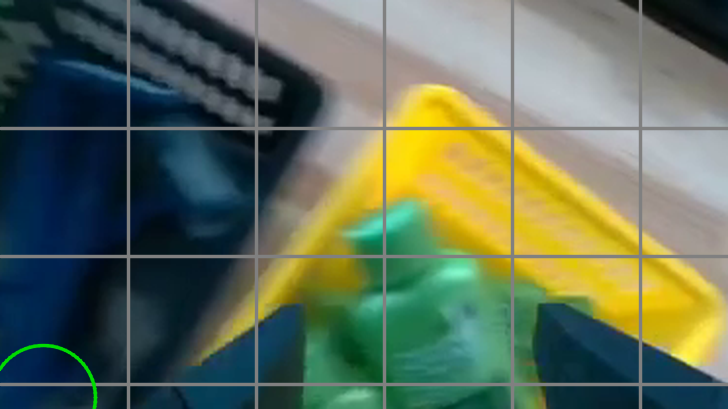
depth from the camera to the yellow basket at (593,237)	18.5 cm
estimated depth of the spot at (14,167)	20.6 cm
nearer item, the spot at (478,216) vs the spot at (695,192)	the spot at (478,216)
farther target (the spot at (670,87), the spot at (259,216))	the spot at (670,87)
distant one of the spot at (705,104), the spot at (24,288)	the spot at (705,104)
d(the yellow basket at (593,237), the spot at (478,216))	3.5 cm
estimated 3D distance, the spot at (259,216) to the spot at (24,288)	7.6 cm
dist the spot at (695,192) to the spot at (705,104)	3.7 cm
